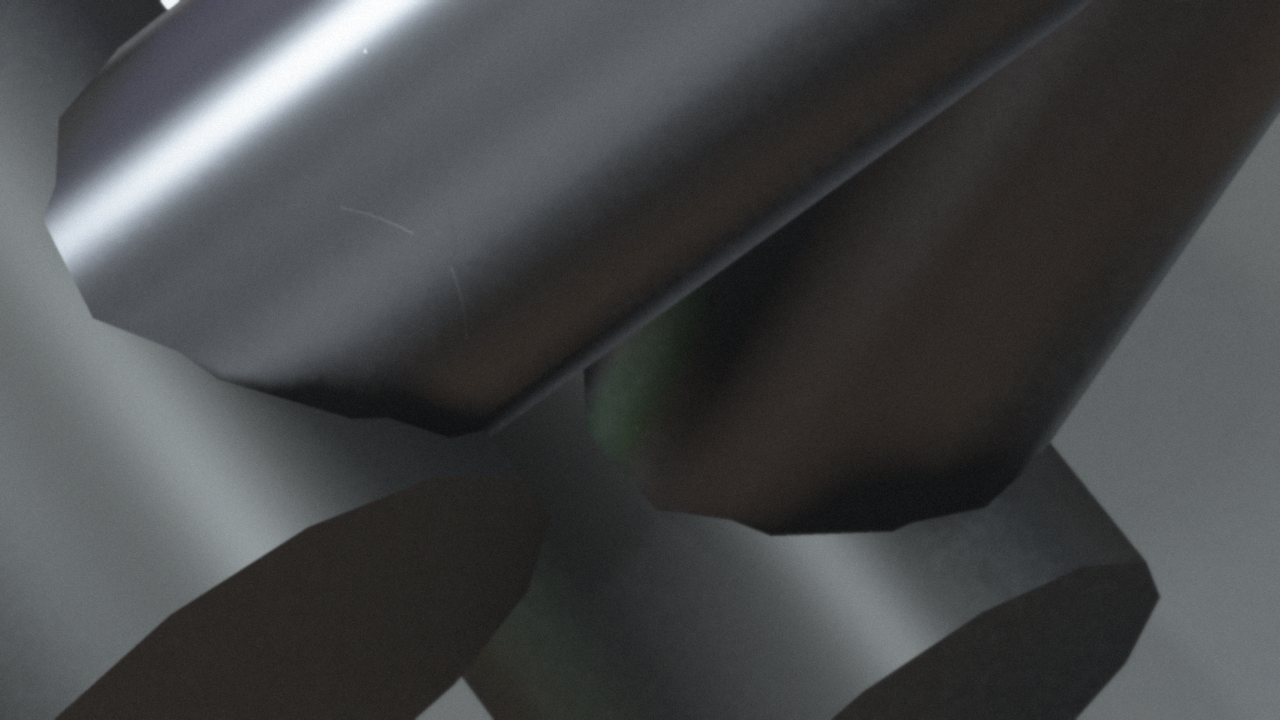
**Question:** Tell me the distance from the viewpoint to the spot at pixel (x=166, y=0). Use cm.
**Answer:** 89.6 centimetres

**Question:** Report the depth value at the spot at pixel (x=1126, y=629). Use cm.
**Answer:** 80.9 centimetres

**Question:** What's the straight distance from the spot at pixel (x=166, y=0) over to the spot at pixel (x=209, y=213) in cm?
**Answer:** 21.7 centimetres

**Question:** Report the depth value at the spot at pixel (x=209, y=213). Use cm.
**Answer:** 68.5 centimetres

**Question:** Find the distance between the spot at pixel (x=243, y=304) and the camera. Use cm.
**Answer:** 68.6 centimetres

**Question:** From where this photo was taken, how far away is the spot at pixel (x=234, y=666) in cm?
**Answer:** 70.2 centimetres

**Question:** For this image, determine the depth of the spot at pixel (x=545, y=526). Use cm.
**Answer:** 73.1 centimetres

